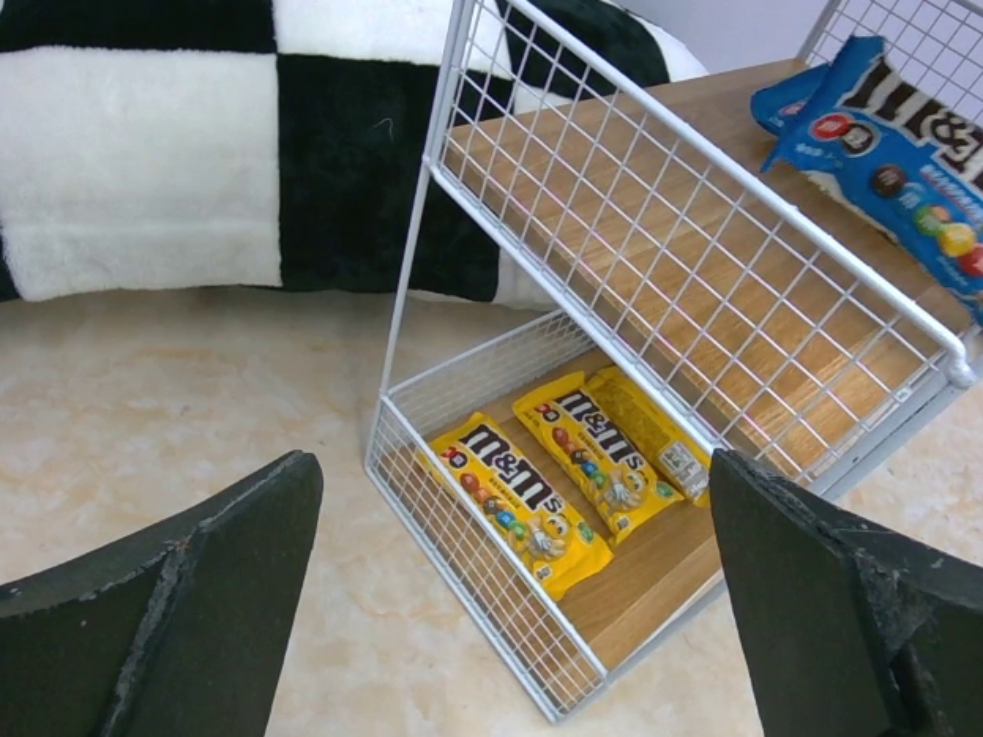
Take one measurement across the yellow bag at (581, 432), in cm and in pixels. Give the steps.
True size ≈ 12.2 cm
Opposite edges: (545, 385), (648, 518)
Size in the image = √((648 − 545)² + (518 − 385)²) = 168 px
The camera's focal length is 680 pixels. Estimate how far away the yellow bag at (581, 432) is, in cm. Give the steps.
Depth = focal length × true size / size in the image = 680 × 12.2 / 168 = 49.4 cm
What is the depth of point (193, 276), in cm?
43.7
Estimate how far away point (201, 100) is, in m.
0.40
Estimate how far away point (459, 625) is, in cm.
41.0
